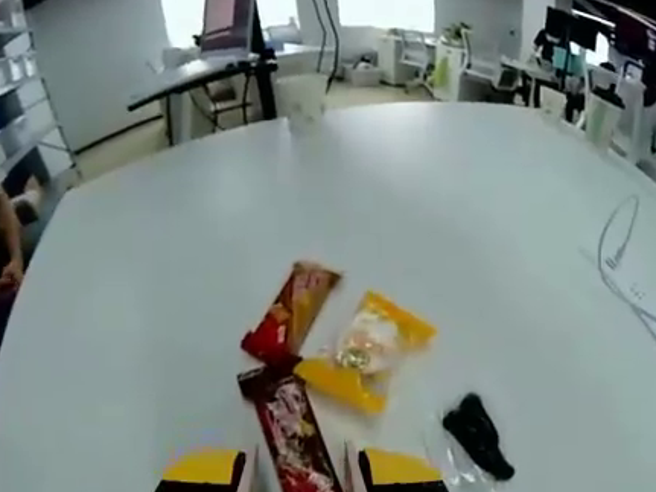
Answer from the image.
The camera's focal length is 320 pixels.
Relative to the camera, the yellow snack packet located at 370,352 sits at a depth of 16.3cm.
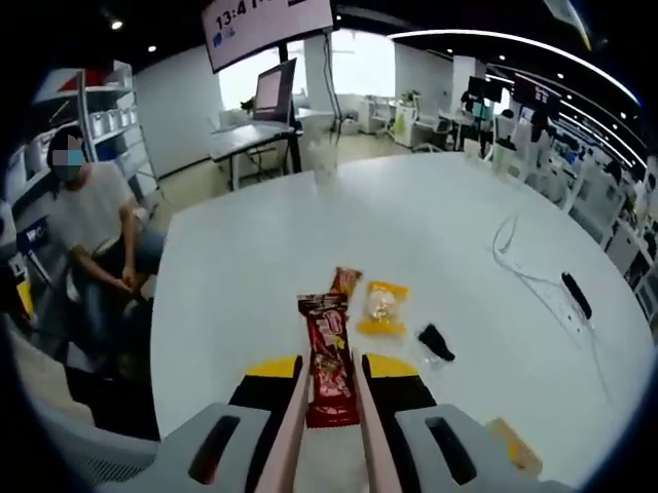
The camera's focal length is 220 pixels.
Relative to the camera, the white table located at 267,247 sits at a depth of 34.5cm.
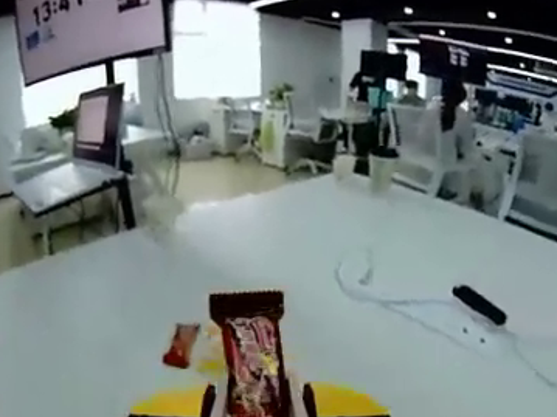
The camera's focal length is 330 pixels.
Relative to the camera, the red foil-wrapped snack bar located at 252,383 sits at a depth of 12.0cm.
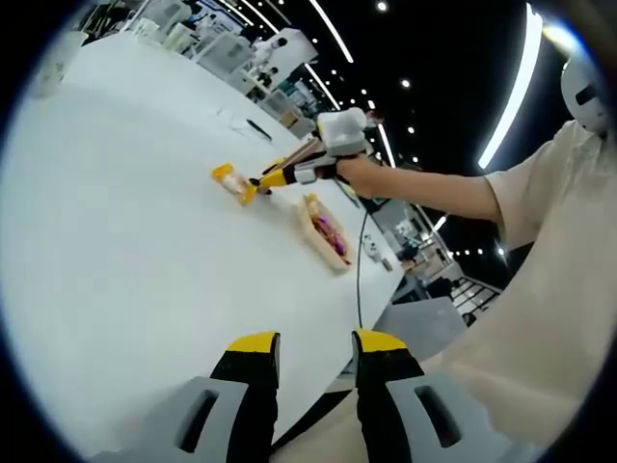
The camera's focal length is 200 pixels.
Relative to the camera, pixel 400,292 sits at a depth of 316.3cm.
